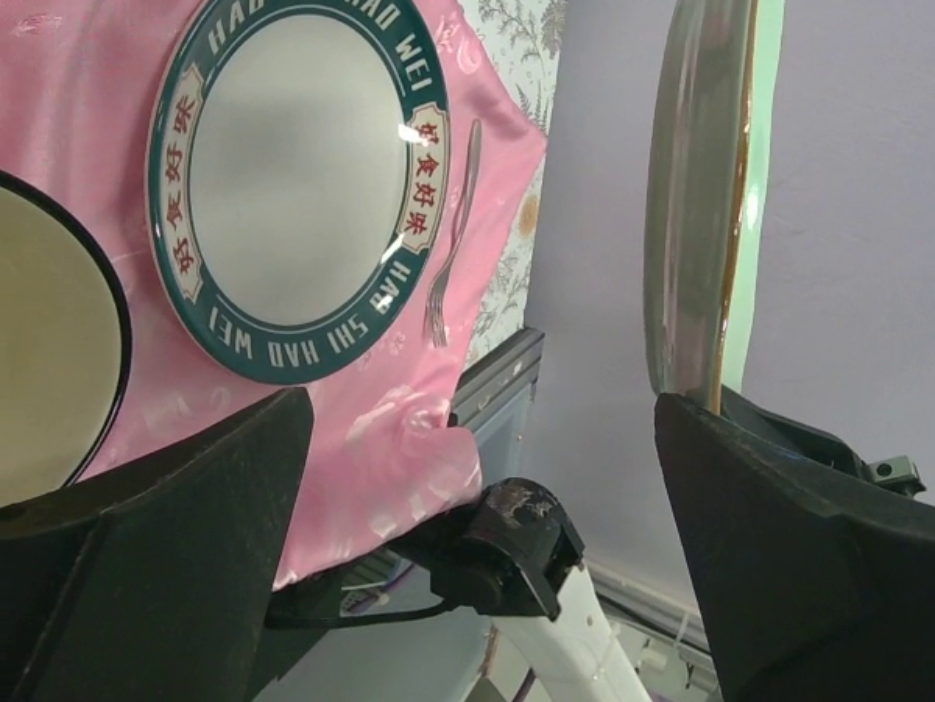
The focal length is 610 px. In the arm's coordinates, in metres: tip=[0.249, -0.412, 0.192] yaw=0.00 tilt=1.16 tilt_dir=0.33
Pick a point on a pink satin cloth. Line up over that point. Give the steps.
Pink satin cloth: pixel (91, 22)
Going straight down, the gripper lands at: (68, 279)
Offset right in the picture: about 0.035 m
Offset up in the picture: about 0.075 m
Picture right, in the arm's axes = (cos(yaw), sin(yaw)) = (cos(0.00), sin(0.00)) = (1.000, 0.000)
Picture up, in the arm's axes = (-sin(yaw), cos(yaw)) = (0.000, 1.000)
Move = offset right * picture right + offset up * picture up = 0.035 * (1.000, 0.000) + 0.075 * (0.000, 1.000) = (0.035, 0.075) m
New position = tip + move = (0.249, -0.412) + (0.035, 0.075) = (0.284, -0.337) m
Distance to move = sqrt(0.035^2 + 0.075^2) = 0.083 m
Lined up before the move (within 0.02 m)? 0.083 >= 0.02, so no
